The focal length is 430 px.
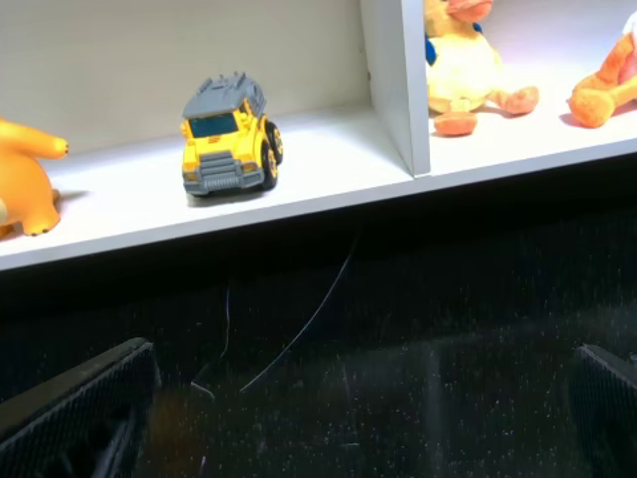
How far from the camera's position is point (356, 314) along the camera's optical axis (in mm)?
335

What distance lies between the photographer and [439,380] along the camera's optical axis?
272mm

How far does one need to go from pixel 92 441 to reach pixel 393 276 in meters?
0.303

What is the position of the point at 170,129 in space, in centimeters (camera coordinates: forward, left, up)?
(46.7, 15.8, 11.7)

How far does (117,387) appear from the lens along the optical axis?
8.5 centimetres

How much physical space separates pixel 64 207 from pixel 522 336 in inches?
14.37

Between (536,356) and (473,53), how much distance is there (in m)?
0.233

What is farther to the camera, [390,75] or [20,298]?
[20,298]

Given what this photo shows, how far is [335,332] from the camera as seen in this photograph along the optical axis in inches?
12.69

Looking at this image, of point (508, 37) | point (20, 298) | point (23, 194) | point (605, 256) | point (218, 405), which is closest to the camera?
point (218, 405)

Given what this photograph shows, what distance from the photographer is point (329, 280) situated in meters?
0.376

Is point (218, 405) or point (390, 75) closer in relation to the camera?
point (218, 405)

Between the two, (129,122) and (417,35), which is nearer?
(417,35)

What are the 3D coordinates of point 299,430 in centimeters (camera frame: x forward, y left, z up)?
(25.9, 1.1, -11.6)

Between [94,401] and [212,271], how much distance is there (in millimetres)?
343

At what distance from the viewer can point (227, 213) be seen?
0.306 metres

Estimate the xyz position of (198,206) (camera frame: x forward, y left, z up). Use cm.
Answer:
(32.0, 8.8, 2.4)

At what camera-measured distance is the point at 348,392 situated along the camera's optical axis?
277 mm

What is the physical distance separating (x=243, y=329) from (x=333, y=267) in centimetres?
9.9

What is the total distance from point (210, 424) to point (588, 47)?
461 millimetres

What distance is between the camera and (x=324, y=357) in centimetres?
30.4

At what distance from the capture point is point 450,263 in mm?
368

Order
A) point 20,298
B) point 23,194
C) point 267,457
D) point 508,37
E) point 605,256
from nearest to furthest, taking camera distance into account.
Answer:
1. point 267,457
2. point 23,194
3. point 605,256
4. point 508,37
5. point 20,298
